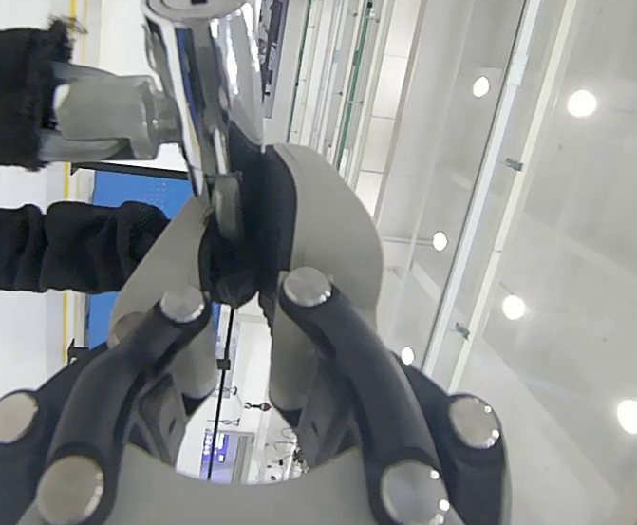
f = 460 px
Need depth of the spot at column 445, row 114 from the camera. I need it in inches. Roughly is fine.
182 in
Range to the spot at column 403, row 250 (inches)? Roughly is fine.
217 in
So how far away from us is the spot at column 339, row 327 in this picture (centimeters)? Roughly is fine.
9 cm
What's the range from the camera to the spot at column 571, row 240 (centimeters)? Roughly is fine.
412 cm
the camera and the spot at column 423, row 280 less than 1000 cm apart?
yes
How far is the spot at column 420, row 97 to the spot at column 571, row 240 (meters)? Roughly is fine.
1.91 m
